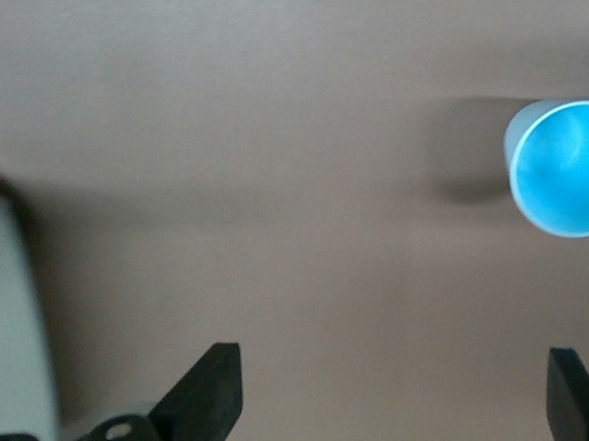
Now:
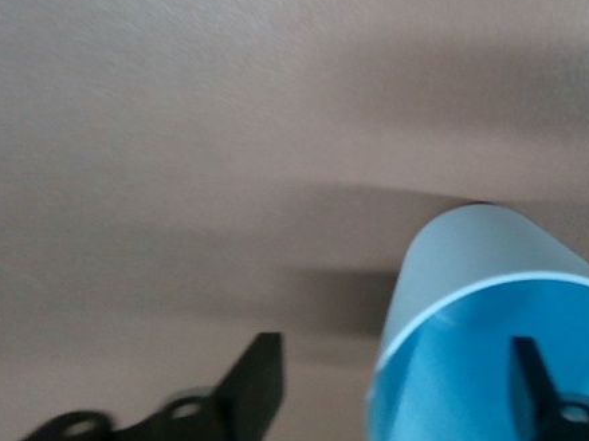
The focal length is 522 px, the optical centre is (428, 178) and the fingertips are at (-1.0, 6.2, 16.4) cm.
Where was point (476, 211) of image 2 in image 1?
[538, 104]
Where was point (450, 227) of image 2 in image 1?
[525, 112]
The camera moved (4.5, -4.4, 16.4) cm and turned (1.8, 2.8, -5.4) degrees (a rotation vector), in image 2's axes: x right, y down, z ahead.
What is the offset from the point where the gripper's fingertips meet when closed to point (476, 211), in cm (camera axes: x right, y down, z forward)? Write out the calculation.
Match in image 1: (538, 104)
Lens distortion: small
With the camera's turn undone = (538, 104) rotated by (-1.8, -2.8, 5.4) degrees = (517, 131)
Shift in y = 131 - 211 = -80 px
Pixels from centre = 131 - 178 = -47 px
Depth = (focal length · move down - pixels from centre · move ahead) / shift = (522 · (-4.4) - (-47) · 16.4) / (-80) = (-2296.8 - (-770.8)) / (-80) = -1526 / (-80) = 19.1 cm
Right of the camera = (x - centre x) · depth / focal length = (476 - 428) · 19.1 / 522 = 1.8 cm
Down from the camera = (y - centre y) · depth / focal length = (211 - 178) · 19.1 / 522 = 1.2 cm
Offset = (right, down, depth) - fingertips = (1.8, 1.2, 19.1) - (-1.0, 6.2, 16.4) = (2.8, -5.0, 2.7) cm
Between the fingers? no
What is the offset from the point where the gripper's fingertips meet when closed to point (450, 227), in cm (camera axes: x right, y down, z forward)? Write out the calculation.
Match in image 1: (525, 112)
Lens distortion: small
With the camera's turn undone = (525, 112) rotated by (-1.8, -2.8, 5.4) degrees = (504, 137)
Shift in y = 137 - 227 = -90 px
Pixels from centre = 137 - 178 = -41 px
Depth = (focal length · move down - pixels from centre · move ahead) / shift = (522 · (-4.4) - (-41) · 16.4) / (-90) = (-2296.8 - (-672.4)) / (-90) = -1624.4 / (-90) = 18.0 cm
Right of the camera = (x - centre x) · depth / focal length = (450 - 428) · 18.0 / 522 = 0.8 cm
Down from the camera = (y - centre y) · depth / focal length = (227 - 178) · 18.0 / 522 = 1.7 cm
Offset = (right, down, depth) - fingertips = (0.8, 1.7, 18.0) - (-1.0, 6.2, 16.4) = (1.8, -4.5, 1.6) cm
Between the fingers? no
